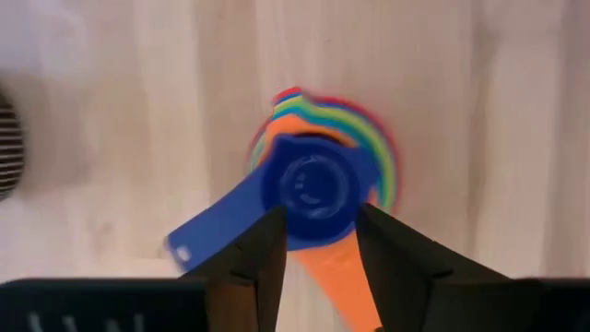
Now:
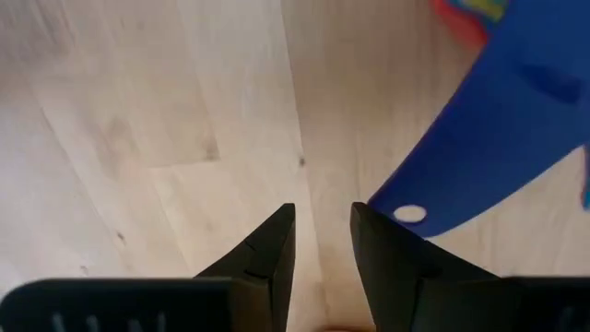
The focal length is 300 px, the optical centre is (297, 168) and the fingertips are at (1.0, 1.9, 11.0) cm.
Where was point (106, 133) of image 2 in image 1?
[99, 232]
